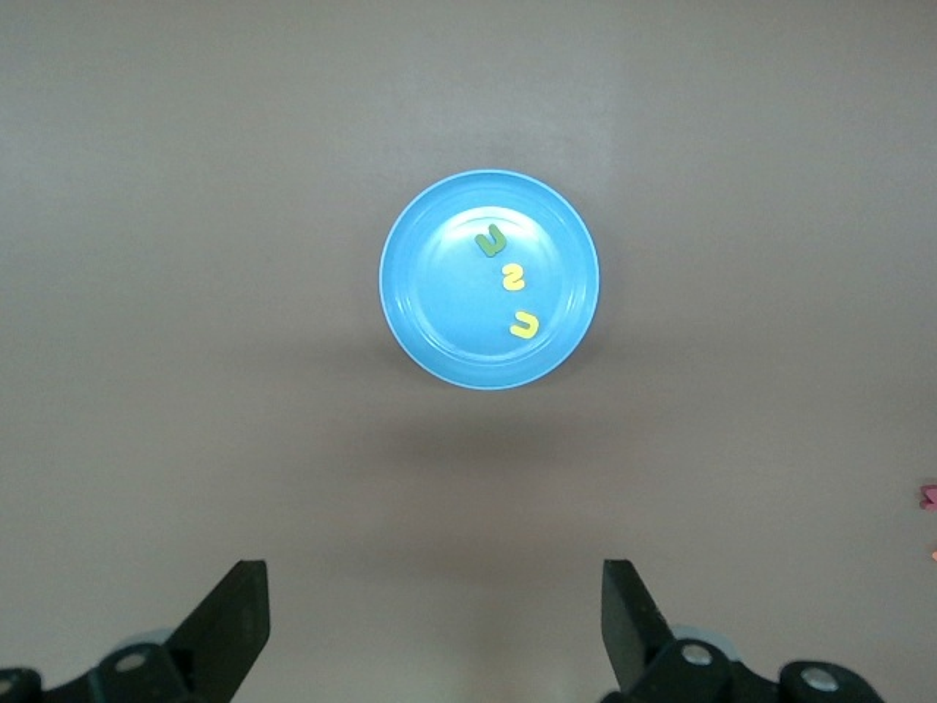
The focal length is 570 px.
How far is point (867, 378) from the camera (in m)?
0.543
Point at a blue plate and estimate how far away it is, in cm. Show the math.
Pixel: (489, 262)
Edge pixels: (379, 279), (598, 279)
Apparent size = 598 − 379 = 219 px
Physical size ≈ 19.6 cm
Depth = focal length × physical size ÷ apparent size = 570 × 19.6 ÷ 219 = 51.0 cm
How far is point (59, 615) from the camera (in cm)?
62.0
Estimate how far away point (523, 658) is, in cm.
61.8
